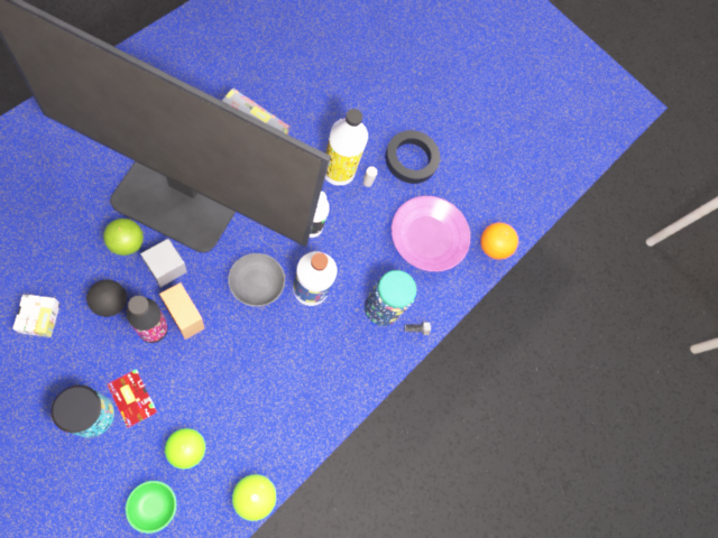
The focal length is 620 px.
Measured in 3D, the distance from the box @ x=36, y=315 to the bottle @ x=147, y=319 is 0.225 metres.
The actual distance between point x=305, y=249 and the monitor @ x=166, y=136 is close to 0.356 metres.
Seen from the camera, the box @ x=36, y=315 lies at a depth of 1.072 metres.
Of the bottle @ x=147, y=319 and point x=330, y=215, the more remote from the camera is point x=330, y=215.
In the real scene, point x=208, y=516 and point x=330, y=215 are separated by 0.601 metres, point to point.
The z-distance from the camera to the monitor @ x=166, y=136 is 0.996 metres.
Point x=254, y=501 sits 1.006 metres from the camera.
